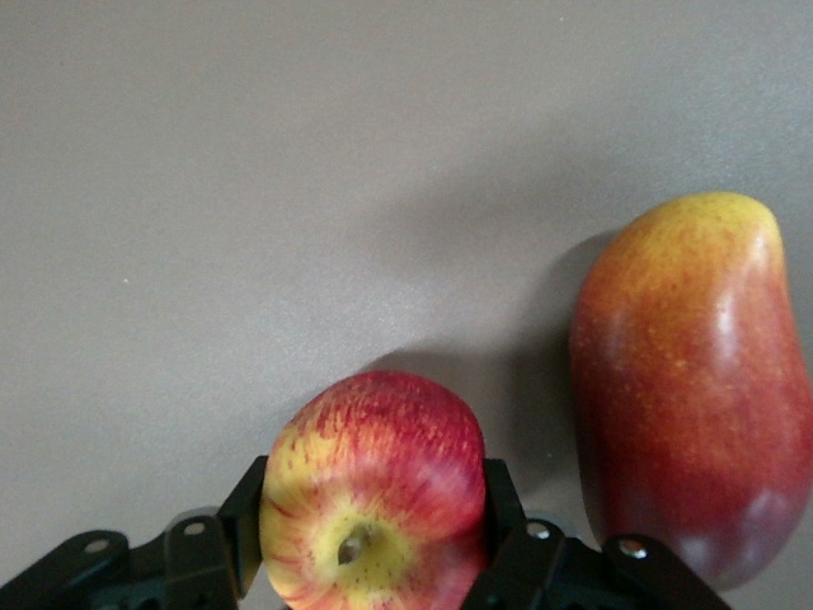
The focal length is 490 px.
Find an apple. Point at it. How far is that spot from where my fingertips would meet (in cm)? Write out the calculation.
Where the fingertips would meet: pixel (379, 496), depth ≈ 16.4 cm
Apple: pixel (374, 505), depth ≈ 12.6 cm
Ahead = object depth − fingertip depth = 12.6 − 16.4 = -3.8 cm
Right of the fingertips ≈ 0.1 cm
Down from the fingertips ≈ -1.2 cm
Distance = √(ahead² + right² + down²) = √((-3.8)² + 0.1² + (-1.2)²) = 4.0 cm
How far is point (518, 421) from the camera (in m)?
0.187
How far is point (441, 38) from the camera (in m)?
0.184
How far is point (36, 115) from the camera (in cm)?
20.7
